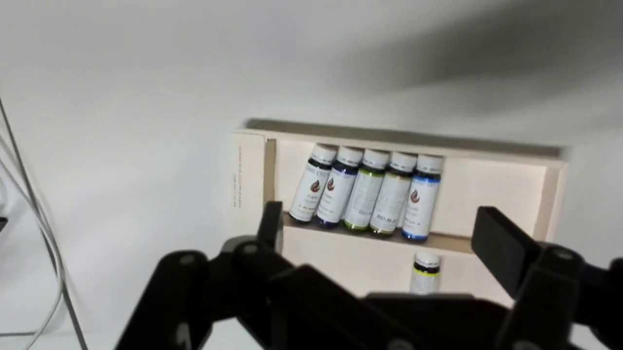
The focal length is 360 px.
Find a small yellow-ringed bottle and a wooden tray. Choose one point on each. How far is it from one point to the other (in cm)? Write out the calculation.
Small yellow-ringed bottle: at (426, 275), depth ~ 34.5 cm
Wooden tray: at (496, 189), depth ~ 31.7 cm
Gap across the image ~ 10.0 cm
Depth gap = 34.5 - 31.7 = 2.8 cm
Total distance = sqrt(gap across the image**2 + depth gap**2) = sqrt(10.0**2 + 2.8**2) = 10.4 cm
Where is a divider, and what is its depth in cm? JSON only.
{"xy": [455, 243], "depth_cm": 33.0}
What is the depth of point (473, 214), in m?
0.327
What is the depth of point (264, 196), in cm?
35.0
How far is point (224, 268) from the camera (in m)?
0.113
